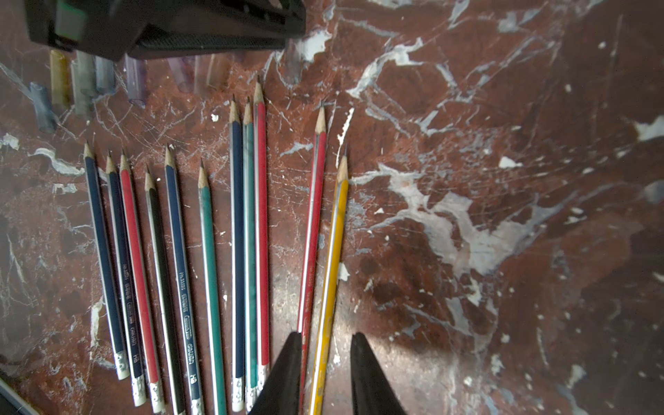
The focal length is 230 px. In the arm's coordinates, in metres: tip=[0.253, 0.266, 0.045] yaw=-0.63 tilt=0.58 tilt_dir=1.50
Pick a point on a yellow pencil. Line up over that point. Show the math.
Yellow pencil: at (323, 336)
Spot straight below the gripper: (347, 308)
Gap right in the picture ≈ -0.014 m
Gap up in the picture ≈ -0.016 m
Picture right, in the arm's axes = (cos(yaw), sin(yaw)) = (cos(-0.63), sin(-0.63)) = (0.808, -0.589)
Picture up, in the arm's axes = (-sin(yaw), cos(yaw)) = (0.589, 0.808)
Move = gap right · picture right + gap up · picture up = -0.014 · (0.808, -0.589) + (-0.016) · (0.589, 0.808) = (-0.021, -0.005) m
Target = tip + move = (0.253, 0.266) + (-0.021, -0.005) = (0.232, 0.261) m
Length of the move = √((-0.021)² + (-0.005)²) = 0.022 m
Already lined up (within 0.02 m)? 0.022 ≥ 0.02, so no
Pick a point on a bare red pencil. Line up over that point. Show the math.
Bare red pencil: at (259, 104)
Spot straight below the gripper: (347, 308)
Gap right in the picture ≈ -0.054 m
Gap up in the picture ≈ 0.110 m
Picture right, in the arm's axes = (cos(yaw), sin(yaw)) = (cos(-0.63), sin(-0.63)) = (0.808, -0.589)
Picture up, in the arm's axes = (-sin(yaw), cos(yaw)) = (0.589, 0.808)
Move = gap right · picture right + gap up · picture up = -0.054 · (0.808, -0.589) + 0.110 · (0.589, 0.808) = (0.021, 0.121) m
Target = tip + move = (0.253, 0.266) + (0.021, 0.121) = (0.274, 0.387) m
Length of the move = √(0.021² + 0.121²) = 0.123 m
Already lined up (within 0.02 m)? 0.123 ≥ 0.02, so no
